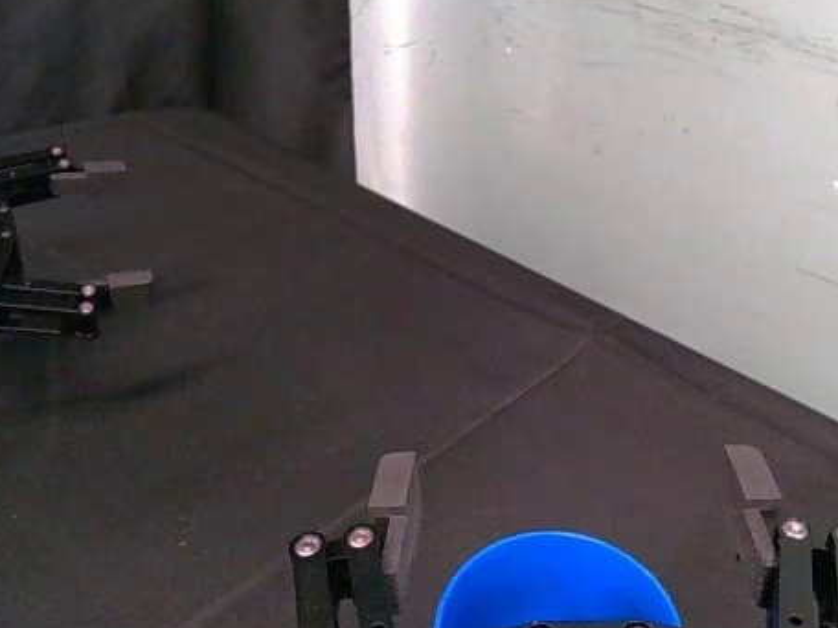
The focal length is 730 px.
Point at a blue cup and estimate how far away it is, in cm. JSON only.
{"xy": [554, 594], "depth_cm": 21.9}
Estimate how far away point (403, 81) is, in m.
0.964
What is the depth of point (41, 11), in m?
0.664
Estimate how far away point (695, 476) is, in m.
0.376
